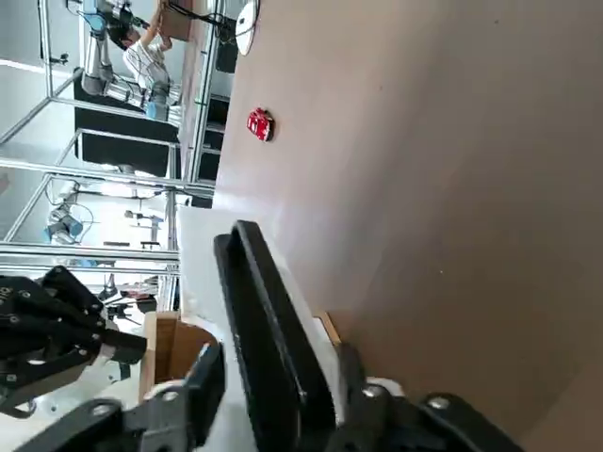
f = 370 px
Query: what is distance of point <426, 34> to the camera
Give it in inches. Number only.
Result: 12
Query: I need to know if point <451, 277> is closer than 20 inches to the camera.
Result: yes
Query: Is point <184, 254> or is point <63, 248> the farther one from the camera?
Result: point <63, 248>
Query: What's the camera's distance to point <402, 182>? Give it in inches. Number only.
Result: 13
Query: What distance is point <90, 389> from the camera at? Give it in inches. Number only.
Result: 29
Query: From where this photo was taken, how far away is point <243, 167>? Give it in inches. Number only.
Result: 37
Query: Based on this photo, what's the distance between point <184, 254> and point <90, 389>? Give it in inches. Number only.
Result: 26
